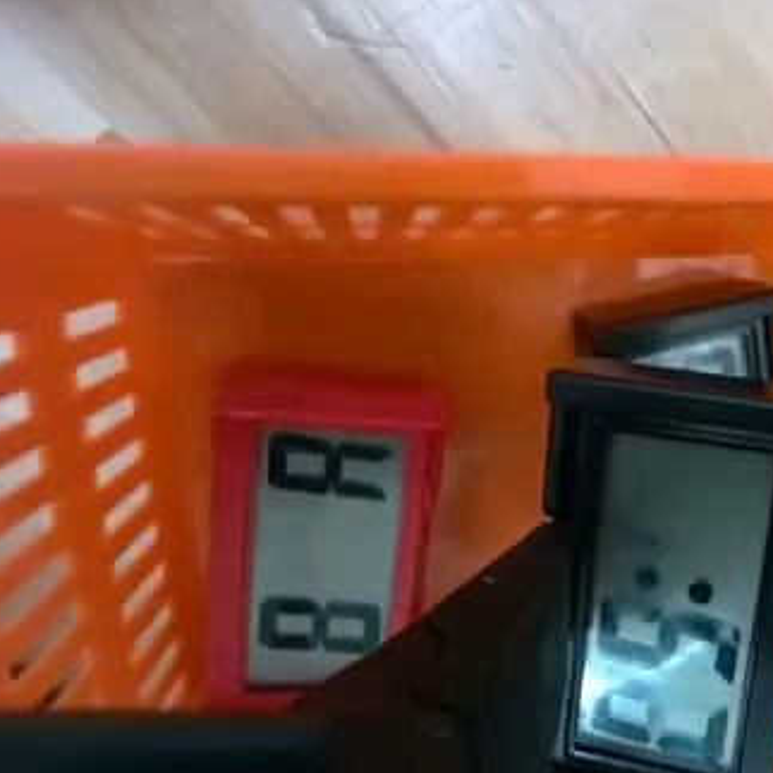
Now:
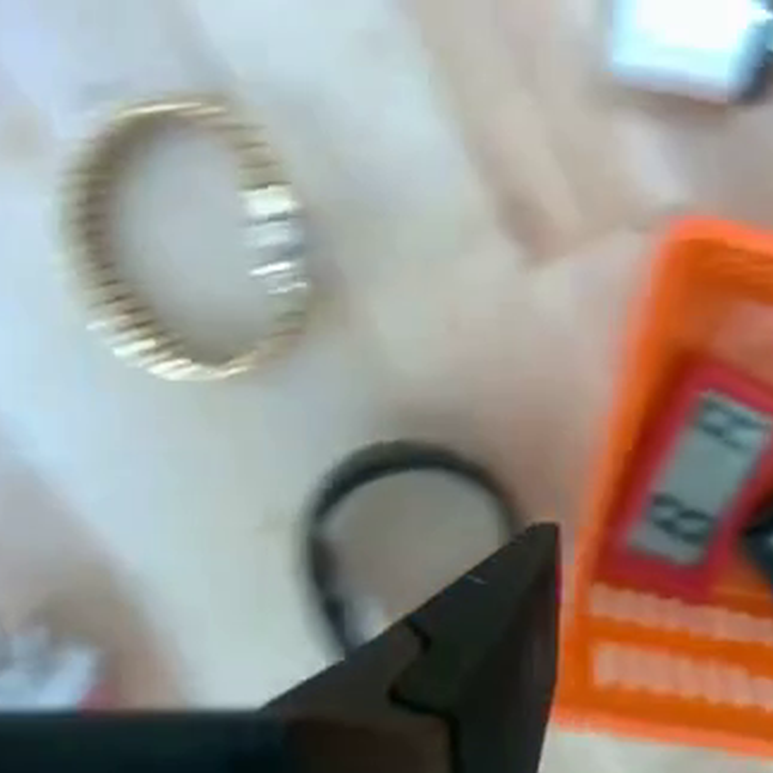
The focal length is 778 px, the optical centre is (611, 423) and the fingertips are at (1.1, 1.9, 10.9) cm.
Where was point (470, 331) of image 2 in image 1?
out of view
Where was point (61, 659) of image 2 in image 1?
out of view
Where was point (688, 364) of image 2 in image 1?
[219, 393]
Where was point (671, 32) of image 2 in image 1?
out of view
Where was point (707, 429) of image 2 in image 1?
[296, 485]
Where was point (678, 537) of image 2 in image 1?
[325, 650]
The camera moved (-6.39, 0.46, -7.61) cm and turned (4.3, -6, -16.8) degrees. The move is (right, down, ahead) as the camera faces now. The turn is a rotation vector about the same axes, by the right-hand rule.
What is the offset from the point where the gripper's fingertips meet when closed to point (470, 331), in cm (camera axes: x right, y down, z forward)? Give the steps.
Same point in image 1: out of view, so can't triangulate
Estimated depth ≈ 20.1 cm
Right of the camera = (x − centre x) × depth / focal length = (470 − 611) × 20.1 / 778 = -3.6 cm
Down from the camera = (y − centre y) × depth / focal length = (331 − 423) × 20.1 / 778 = -2.4 cm
Offset = (right, down, depth) − fingertips = (-3.6, -2.4, 20.1) − (1.1, 1.9, 10.9) = (-4.7, -4.3, 9.2) cm
Between the fingers? no
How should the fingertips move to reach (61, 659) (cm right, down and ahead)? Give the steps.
Same point in image 1: out of view, so can't triangulate
Estimated depth ≈ 20.5 cm
Right of the camera ≈ -14.7 cm
Down from the camera ≈ 6.3 cm
Offset = (right, down, depth) − fingertips = (-14.7, 6.3, 20.5) − (1.1, 1.9, 10.9) = (-15.8, 4.4, 9.6) cm
Between the fingers? no
